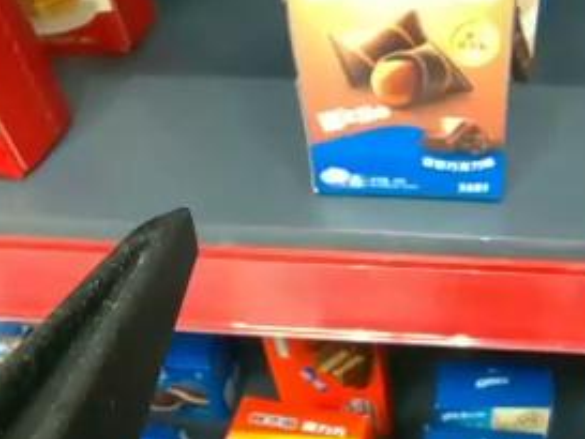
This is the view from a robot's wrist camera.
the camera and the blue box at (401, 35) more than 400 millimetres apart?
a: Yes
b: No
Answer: b
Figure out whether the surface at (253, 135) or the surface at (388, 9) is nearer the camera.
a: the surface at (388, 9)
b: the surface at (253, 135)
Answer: a
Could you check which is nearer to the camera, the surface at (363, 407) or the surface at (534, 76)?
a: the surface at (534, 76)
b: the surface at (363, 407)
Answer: a
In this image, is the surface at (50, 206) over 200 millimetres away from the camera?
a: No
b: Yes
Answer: b
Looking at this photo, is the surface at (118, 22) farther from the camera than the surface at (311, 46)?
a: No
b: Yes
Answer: b
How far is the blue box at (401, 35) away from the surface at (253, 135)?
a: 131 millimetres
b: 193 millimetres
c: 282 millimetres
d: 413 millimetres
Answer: a
